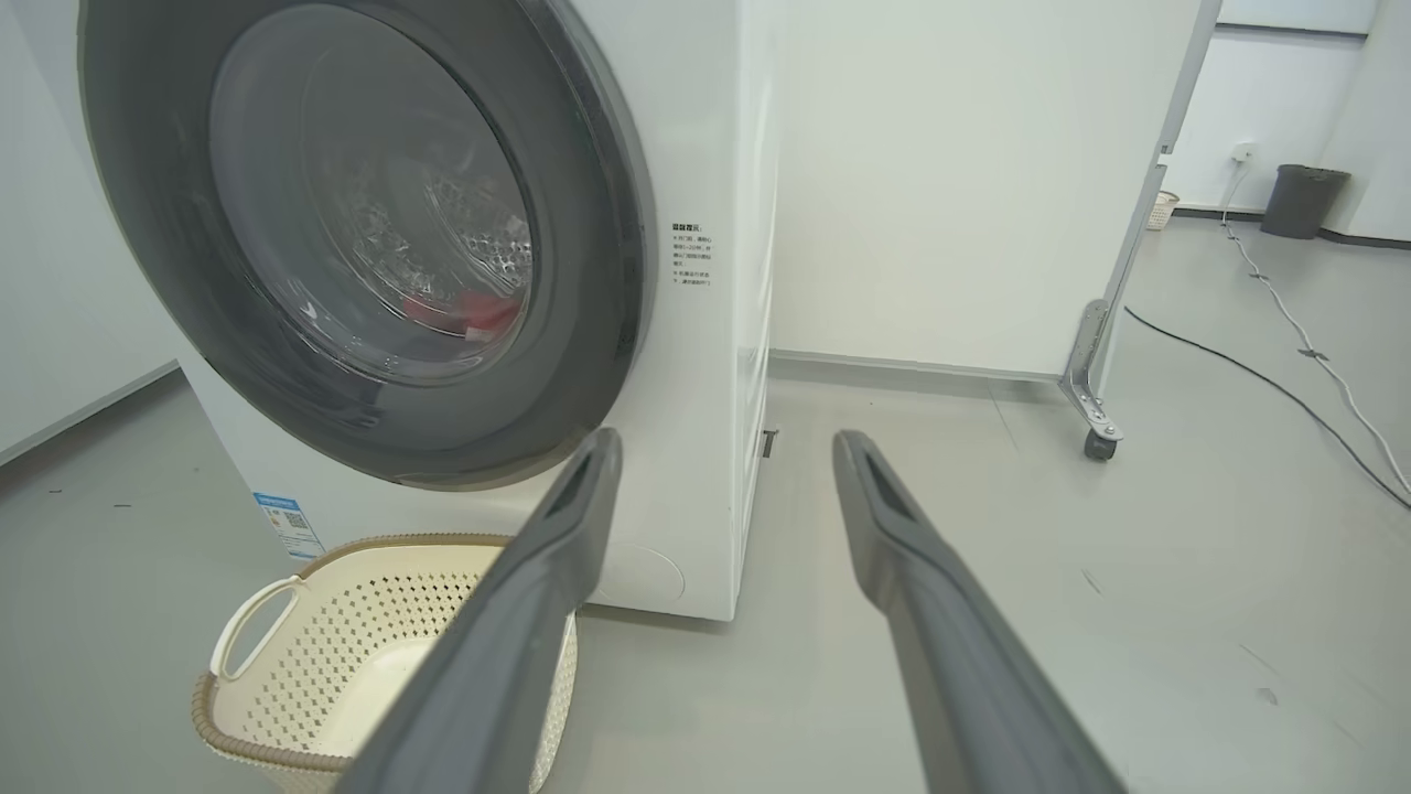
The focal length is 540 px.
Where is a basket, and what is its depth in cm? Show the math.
Position in the image: (287, 715)
Endpoints: (240, 760), (401, 536)
Size in pixels = sqrt((401 - 240)^2 + (760 - 536)^2) = 276 px
True size: about 21.4 cm
Depth = focal length * true size / size in pixels = 540 * 21.4 / 276 = 41.9 cm
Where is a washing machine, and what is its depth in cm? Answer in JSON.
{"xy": [438, 189], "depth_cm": 44.4}
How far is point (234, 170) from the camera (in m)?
0.420
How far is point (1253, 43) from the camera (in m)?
2.072
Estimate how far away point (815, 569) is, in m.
0.686
